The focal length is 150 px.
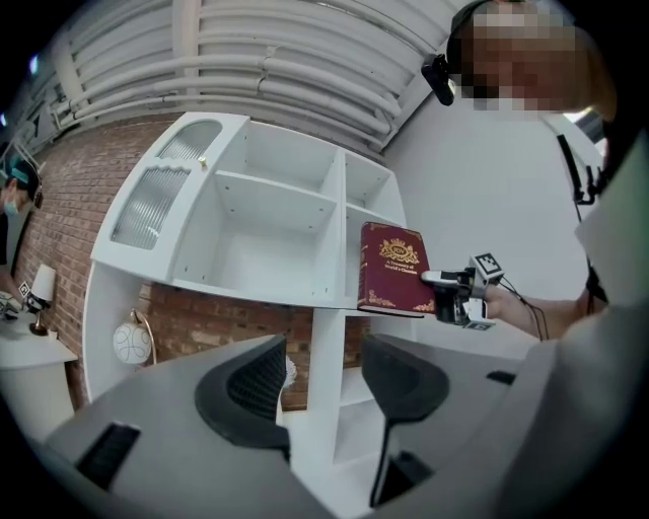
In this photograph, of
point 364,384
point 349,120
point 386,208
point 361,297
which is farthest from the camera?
point 349,120

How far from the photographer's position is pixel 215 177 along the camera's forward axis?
1.204 ft

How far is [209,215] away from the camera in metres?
0.40

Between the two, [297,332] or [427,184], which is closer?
[297,332]

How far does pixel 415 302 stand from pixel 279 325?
0.52 meters

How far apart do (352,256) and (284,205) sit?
399mm

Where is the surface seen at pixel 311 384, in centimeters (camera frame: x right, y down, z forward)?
(-4.6, 45.6, 46.3)

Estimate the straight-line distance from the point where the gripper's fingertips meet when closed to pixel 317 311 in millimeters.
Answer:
445

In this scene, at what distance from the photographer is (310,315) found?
645 mm

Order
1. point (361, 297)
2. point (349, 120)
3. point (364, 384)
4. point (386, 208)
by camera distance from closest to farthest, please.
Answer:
point (361, 297), point (364, 384), point (386, 208), point (349, 120)

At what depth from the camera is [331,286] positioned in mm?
422

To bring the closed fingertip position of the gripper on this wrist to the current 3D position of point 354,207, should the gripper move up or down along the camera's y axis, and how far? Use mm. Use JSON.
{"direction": "up", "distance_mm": 231}

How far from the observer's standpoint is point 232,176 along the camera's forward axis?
0.37 m

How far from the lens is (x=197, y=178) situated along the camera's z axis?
312 millimetres

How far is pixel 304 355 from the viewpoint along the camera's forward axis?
1.922 feet

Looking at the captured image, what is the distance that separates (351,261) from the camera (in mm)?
725

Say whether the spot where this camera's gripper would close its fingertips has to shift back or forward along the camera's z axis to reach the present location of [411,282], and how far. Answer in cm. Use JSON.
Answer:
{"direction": "forward", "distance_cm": 18.8}

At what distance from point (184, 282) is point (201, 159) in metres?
0.33

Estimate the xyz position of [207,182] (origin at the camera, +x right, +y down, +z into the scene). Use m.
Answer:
(-0.322, -0.211, 0.335)

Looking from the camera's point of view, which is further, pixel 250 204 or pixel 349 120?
pixel 349 120

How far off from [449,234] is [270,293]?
0.94 metres

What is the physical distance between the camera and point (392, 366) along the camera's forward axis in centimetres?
6.3

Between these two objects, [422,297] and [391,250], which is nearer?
[422,297]

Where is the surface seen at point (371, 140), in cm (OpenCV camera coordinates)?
(39.1, -99.3, 105.5)

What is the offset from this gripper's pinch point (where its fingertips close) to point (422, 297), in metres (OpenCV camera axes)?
(0.194, 0.025, 0.171)

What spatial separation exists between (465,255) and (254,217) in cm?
100.0

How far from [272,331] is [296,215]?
0.47 m
